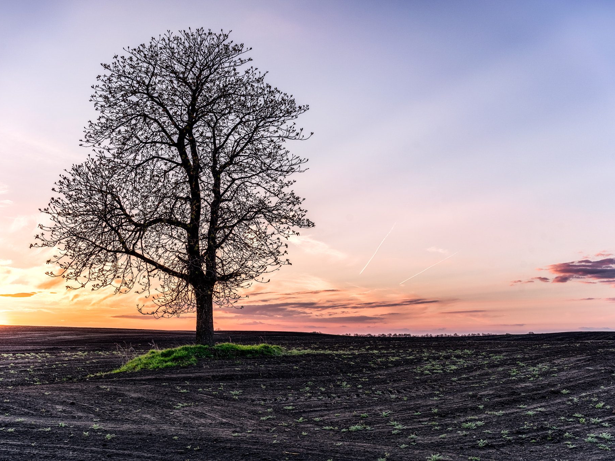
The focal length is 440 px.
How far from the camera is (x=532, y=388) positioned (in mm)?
11245

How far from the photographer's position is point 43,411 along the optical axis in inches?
344

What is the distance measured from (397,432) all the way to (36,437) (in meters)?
6.18

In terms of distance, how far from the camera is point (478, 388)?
11.4 meters

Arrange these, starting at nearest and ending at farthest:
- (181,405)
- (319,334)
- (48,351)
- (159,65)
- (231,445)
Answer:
(231,445), (181,405), (159,65), (48,351), (319,334)

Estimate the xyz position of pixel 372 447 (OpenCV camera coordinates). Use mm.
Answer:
(1067, 3564, 7197)

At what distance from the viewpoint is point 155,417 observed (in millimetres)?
8791

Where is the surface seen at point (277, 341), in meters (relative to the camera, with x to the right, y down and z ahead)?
(-1.83, 6.79, 26.90)

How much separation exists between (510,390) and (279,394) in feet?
19.2

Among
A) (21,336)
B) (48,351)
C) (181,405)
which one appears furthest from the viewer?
(21,336)

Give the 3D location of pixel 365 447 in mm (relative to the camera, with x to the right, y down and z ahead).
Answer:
(946, 3563, 7204)

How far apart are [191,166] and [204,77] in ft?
12.4

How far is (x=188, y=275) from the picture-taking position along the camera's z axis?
15840mm

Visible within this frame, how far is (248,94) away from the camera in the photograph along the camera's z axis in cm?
1754

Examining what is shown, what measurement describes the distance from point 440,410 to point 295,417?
314 centimetres

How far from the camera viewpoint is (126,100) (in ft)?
56.2

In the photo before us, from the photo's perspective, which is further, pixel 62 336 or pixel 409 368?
pixel 62 336

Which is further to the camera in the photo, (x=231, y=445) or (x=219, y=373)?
(x=219, y=373)

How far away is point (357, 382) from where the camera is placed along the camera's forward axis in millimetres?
12476

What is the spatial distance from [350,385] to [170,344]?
1372 cm

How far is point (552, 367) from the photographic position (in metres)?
14.0

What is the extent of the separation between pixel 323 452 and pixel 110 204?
1204 cm

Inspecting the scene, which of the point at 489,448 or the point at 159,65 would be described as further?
the point at 159,65
